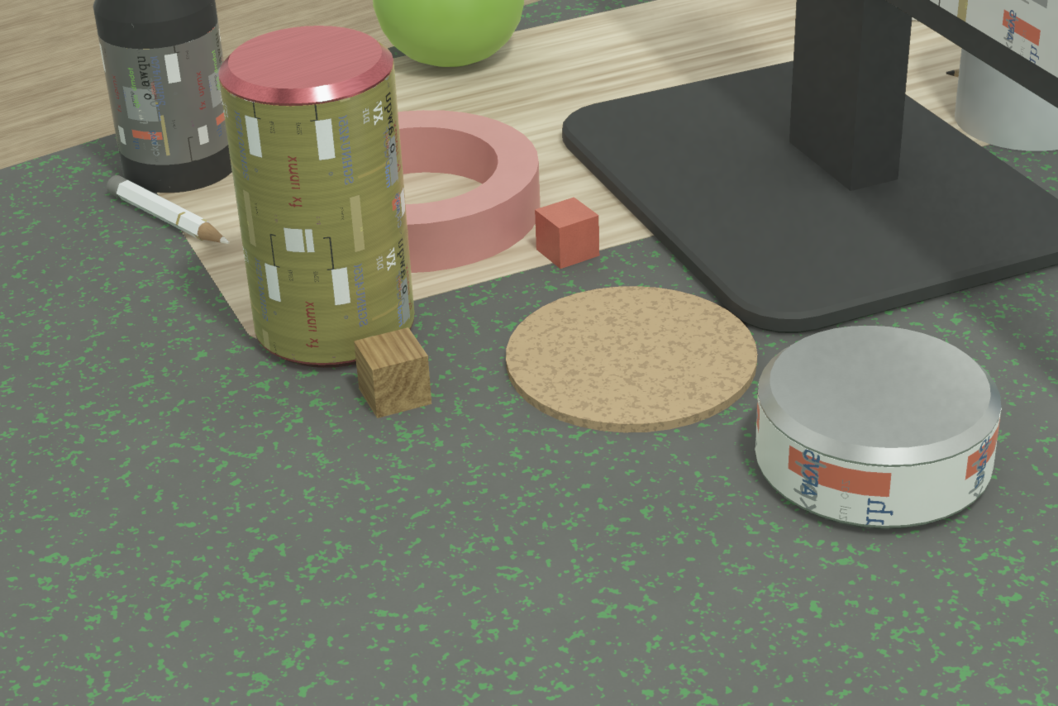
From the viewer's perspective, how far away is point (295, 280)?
0.690 metres

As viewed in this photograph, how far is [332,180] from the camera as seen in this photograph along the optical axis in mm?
667

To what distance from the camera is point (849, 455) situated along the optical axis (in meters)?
0.602

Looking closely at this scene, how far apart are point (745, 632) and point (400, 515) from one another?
13.3cm

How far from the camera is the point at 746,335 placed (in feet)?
2.358

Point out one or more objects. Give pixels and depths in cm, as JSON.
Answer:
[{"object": "cube", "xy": [393, 372], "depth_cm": 67.8}, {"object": "can", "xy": [318, 190], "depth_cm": 66.8}]

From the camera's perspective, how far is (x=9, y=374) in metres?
0.720

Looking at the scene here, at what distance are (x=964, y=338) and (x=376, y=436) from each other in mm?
240

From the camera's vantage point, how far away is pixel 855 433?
0.608 m

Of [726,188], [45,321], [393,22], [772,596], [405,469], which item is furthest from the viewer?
[393,22]

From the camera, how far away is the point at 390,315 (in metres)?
0.712

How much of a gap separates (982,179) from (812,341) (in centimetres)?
19.7

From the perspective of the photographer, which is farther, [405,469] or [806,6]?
[806,6]

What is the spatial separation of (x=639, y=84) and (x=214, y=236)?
0.833 feet

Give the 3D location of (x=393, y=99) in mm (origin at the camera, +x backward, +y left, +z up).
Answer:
(-676, 52, 96)

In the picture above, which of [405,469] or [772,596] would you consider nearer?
[772,596]

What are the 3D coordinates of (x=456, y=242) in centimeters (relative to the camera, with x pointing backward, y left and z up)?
(-77.2, 3.1, 4.8)

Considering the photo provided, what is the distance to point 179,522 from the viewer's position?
0.636 m
